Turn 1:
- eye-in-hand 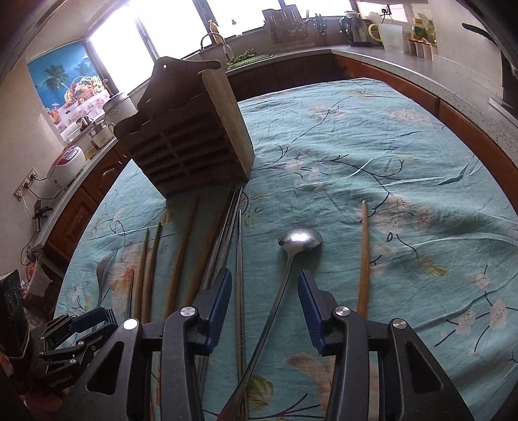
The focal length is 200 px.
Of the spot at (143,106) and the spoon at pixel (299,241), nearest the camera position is the spoon at pixel (299,241).
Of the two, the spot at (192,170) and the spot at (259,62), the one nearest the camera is the spot at (192,170).
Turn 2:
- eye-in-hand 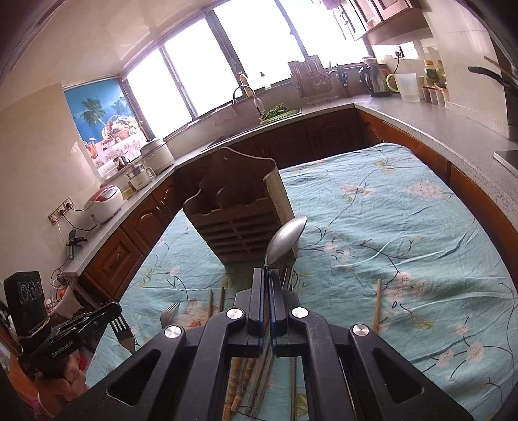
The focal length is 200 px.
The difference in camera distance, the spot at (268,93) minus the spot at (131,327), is 119.0 centimeters.
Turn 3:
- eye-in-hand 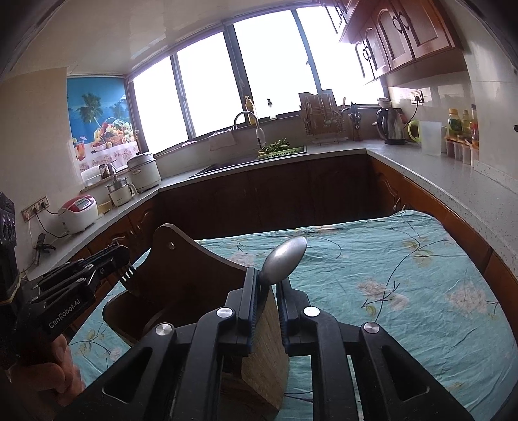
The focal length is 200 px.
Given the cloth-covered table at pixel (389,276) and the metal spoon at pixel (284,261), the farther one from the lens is the cloth-covered table.
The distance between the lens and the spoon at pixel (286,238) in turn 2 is 11.4 centimeters.
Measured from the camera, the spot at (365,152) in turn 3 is 95.8 centimeters away.
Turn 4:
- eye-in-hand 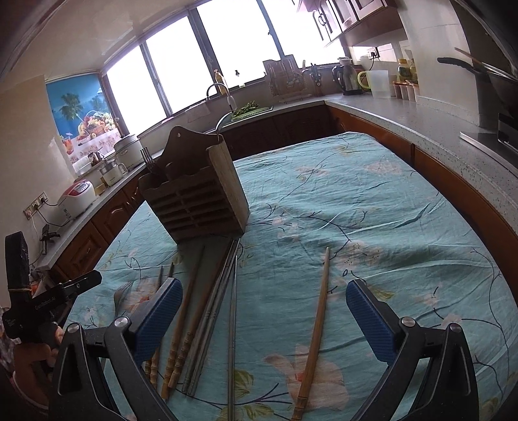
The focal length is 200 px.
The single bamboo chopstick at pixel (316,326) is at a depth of 16.1 centimeters.
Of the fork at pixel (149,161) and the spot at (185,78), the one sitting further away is the spot at (185,78).
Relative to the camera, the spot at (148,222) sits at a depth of 48.1 centimeters.
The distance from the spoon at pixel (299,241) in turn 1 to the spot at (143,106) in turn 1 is 27.4 centimeters.
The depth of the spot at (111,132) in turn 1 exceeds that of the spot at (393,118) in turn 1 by 85.9 centimeters.
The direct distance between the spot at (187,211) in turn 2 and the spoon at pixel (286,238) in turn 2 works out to 23.5 centimeters.
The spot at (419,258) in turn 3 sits 26.2 centimeters from the camera.
